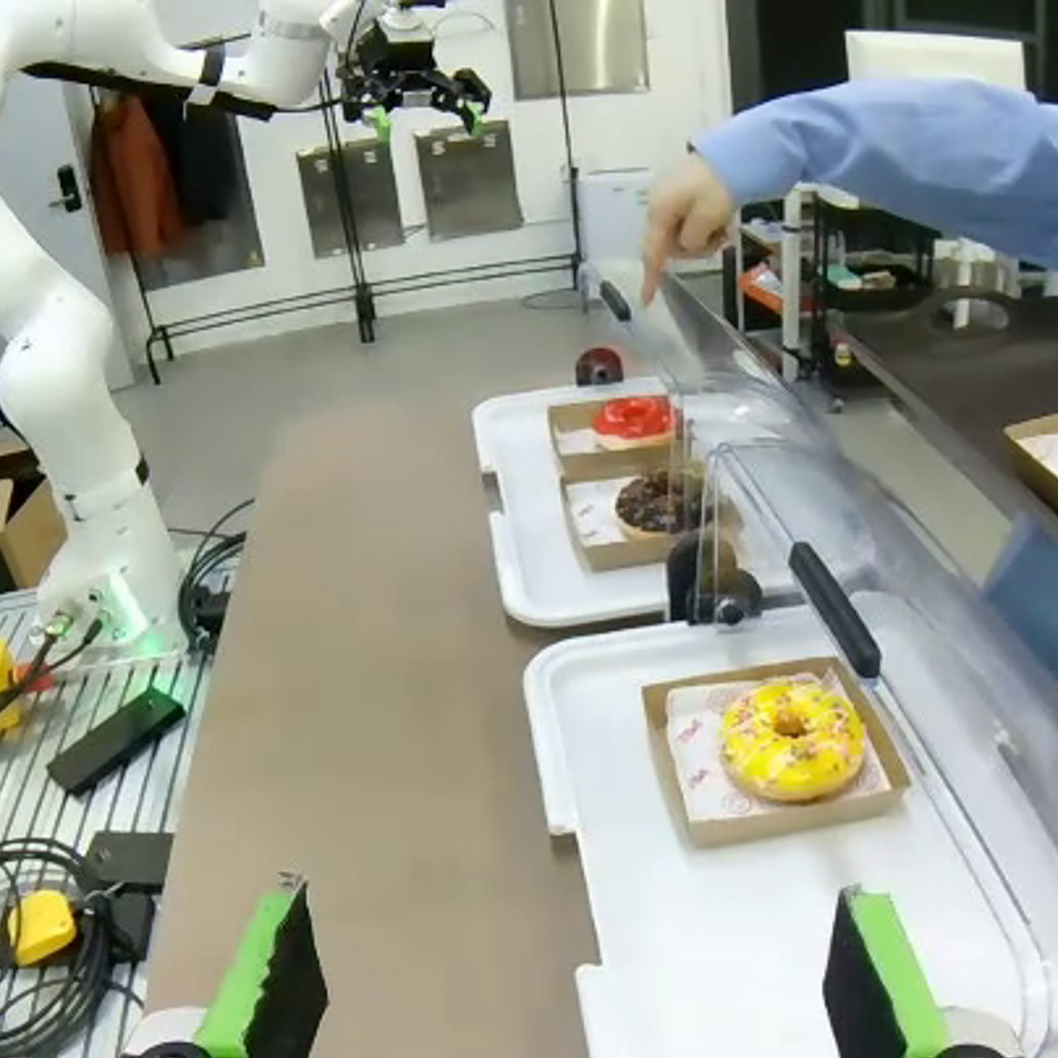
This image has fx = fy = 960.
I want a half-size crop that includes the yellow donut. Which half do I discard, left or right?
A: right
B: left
B
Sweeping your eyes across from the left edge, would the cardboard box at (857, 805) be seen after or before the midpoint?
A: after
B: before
A
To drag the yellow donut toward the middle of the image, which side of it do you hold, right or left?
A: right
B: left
B
